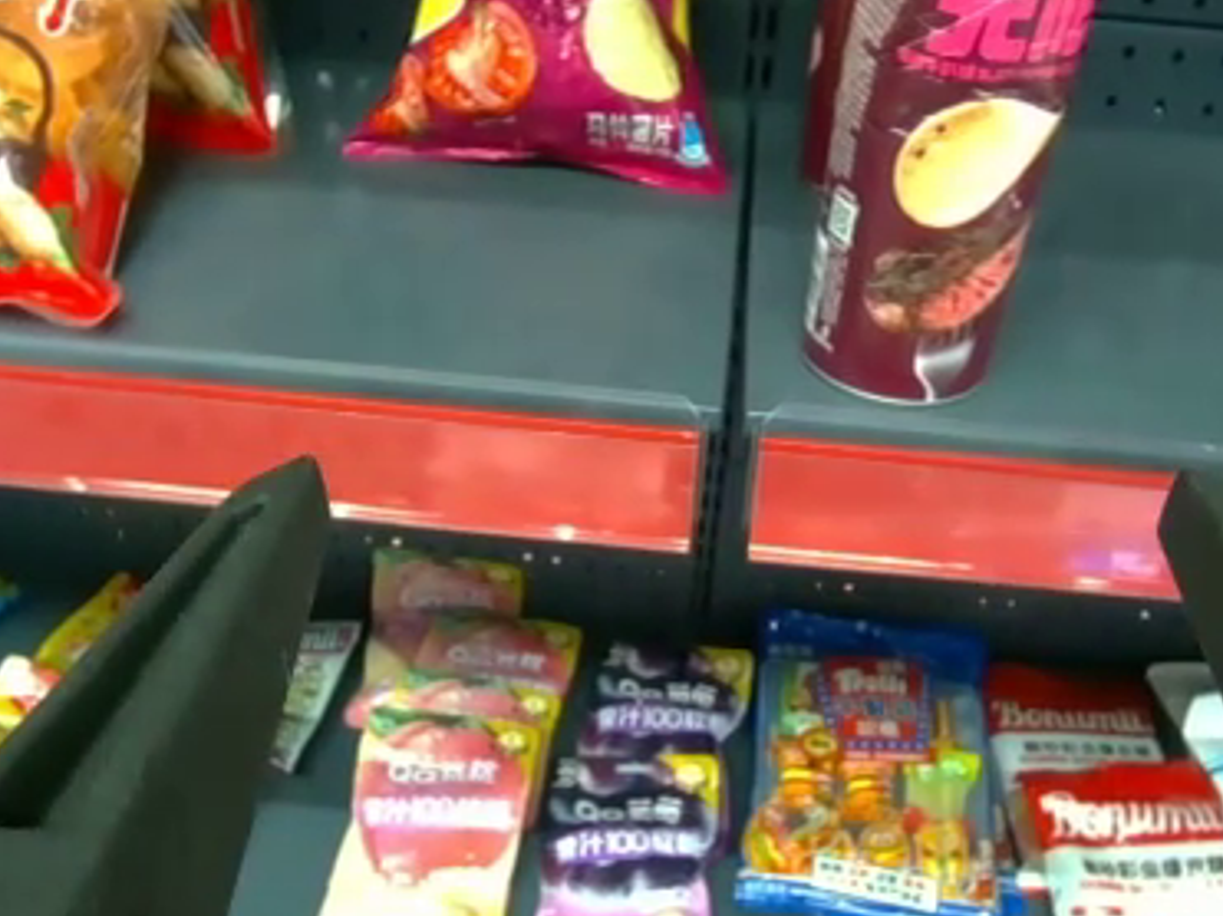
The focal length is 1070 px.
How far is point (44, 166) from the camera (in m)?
0.358
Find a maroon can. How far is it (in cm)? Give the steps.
Pixel: (941, 166)
Opposite edges: (828, 145), (1043, 177)
Apparent size = sqrt((1043 - 828)**2 + (177 - 145)**2) = 217 px
True size ~ 6.3 cm
Distance = focal length * true size / apparent size = 1070 * 6.3 / 217 = 31.1 cm
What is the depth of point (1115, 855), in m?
0.652
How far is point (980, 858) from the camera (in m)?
0.650
